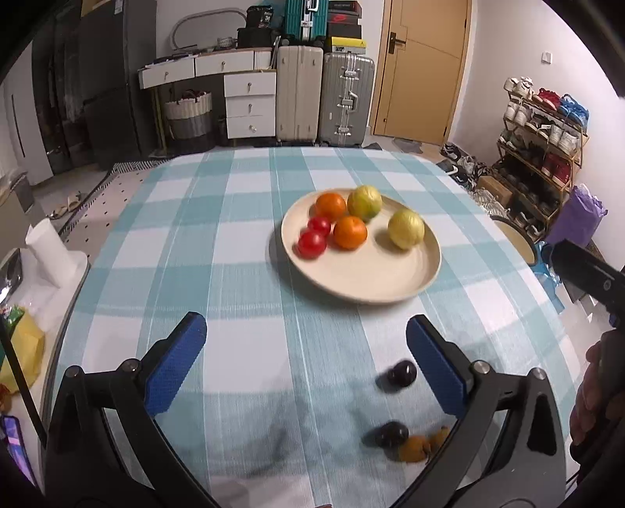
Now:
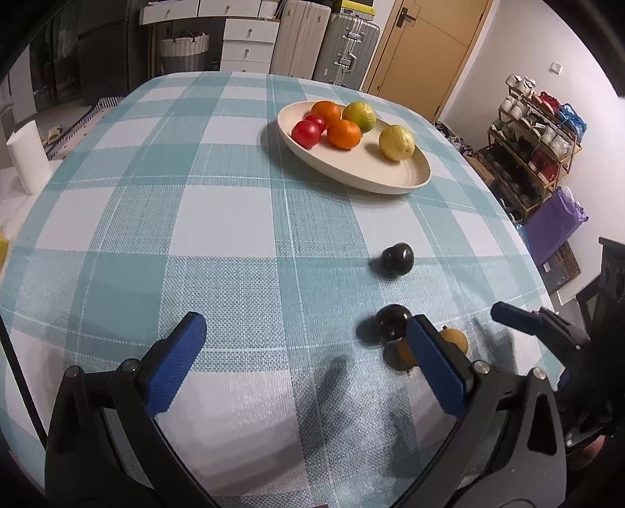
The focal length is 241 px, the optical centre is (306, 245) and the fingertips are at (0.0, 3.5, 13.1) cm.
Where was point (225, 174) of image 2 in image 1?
[240, 303]
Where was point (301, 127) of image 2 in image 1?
[306, 239]
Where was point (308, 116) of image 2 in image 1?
[312, 219]
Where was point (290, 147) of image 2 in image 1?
[297, 267]
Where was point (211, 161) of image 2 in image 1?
[225, 288]
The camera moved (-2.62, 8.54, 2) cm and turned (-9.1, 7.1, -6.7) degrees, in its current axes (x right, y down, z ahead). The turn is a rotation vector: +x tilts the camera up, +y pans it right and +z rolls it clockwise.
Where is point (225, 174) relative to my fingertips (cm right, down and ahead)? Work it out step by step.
Same point in image 1: (240, 303)
Lens distortion: too large to triangulate
Depth ~ 22.6 cm
Right of the camera ~ -8.1 cm
Down from the camera ~ -7.2 cm
From the fingertips = (right, down, depth) - fingertips = (-8.1, -7.2, 22.6) - (0.0, 3.5, 13.1) = (-8.1, -10.7, 9.5) cm
Would the fingertips close on that exact spot? no
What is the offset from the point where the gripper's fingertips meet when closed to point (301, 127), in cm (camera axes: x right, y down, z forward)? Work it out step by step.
Same point in image 1: (306, 239)
Lens distortion: too large to triangulate
Depth ~ 26.0 cm
Right of the camera ~ -0.6 cm
Down from the camera ~ -13.8 cm
From the fingertips = (right, down, depth) - fingertips = (-0.6, -13.8, 26.0) - (0.0, 3.5, 13.1) = (-0.6, -17.3, 12.9) cm
Would the fingertips close on that exact spot? no
